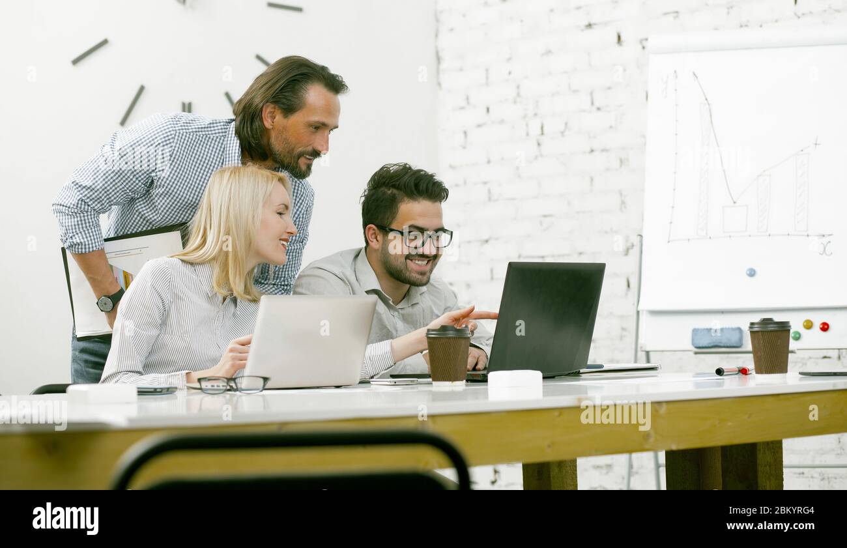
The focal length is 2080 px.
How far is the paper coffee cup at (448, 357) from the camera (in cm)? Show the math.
Edge pixels: (448, 325), (448, 382)
True size ~ 11.6 cm
Size in pixels = 382 - 325 = 57 px
Distance = focal length * true size / size in pixels = 2080 * 11.6 / 57 = 423.3 cm
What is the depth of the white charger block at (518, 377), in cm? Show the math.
Edge pixels: (487, 378), (543, 378)
True size ~ 11.0 cm
Size in pixels = 543 - 487 = 56 px
Distance = focal length * true size / size in pixels = 2080 * 11.0 / 56 = 408.6 cm
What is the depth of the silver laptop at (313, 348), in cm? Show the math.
Edge pixels: (244, 369), (383, 369)
True size ~ 28.9 cm
Size in pixels = 383 - 244 = 139 px
Distance = focal length * true size / size in pixels = 2080 * 28.9 / 139 = 432.5 cm
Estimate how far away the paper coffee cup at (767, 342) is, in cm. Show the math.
Edge pixels: (769, 317), (769, 374)
True size ~ 12.0 cm
Size in pixels = 374 - 317 = 57 px
Distance = focal length * true size / size in pixels = 2080 * 12.0 / 57 = 437.9 cm
